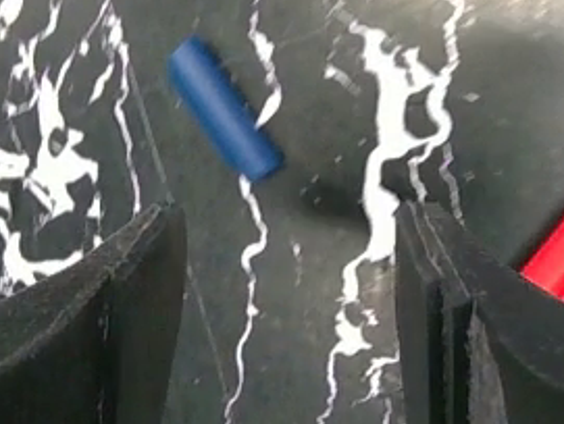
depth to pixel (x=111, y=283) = 10.2 centimeters
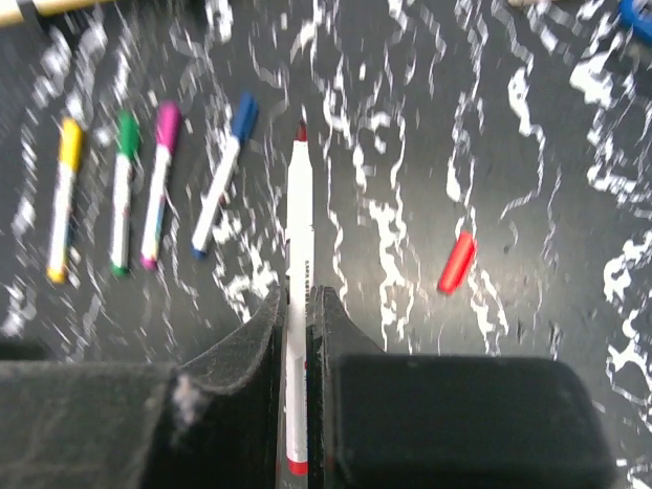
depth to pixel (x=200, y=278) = 32.3 centimeters
